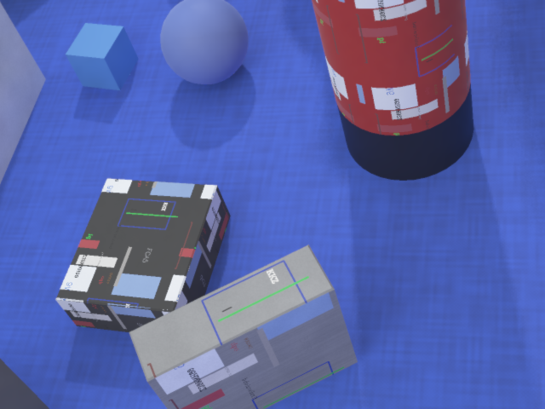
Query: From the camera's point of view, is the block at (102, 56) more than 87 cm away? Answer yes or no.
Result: No
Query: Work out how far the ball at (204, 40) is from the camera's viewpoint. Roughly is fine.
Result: About 56 cm
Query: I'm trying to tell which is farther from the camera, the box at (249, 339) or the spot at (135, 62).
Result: The spot at (135, 62)
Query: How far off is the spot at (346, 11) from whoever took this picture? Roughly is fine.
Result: About 43 cm
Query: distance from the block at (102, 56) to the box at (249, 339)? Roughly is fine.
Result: About 27 cm
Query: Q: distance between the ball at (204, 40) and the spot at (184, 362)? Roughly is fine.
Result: About 24 cm
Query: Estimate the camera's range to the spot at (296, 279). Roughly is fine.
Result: About 41 cm
